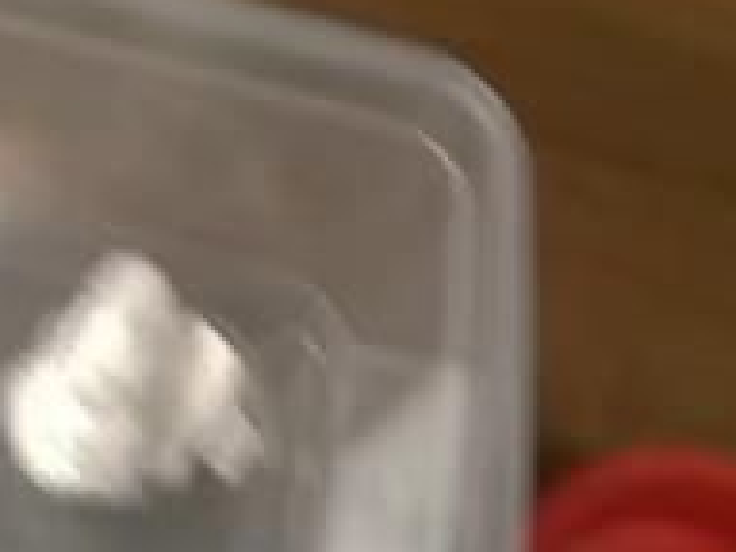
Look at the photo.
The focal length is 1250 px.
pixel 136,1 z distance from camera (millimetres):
216
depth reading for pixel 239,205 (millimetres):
270
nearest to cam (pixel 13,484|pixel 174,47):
pixel 174,47
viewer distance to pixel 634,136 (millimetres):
355
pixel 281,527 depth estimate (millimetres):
280
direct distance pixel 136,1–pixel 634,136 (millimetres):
181
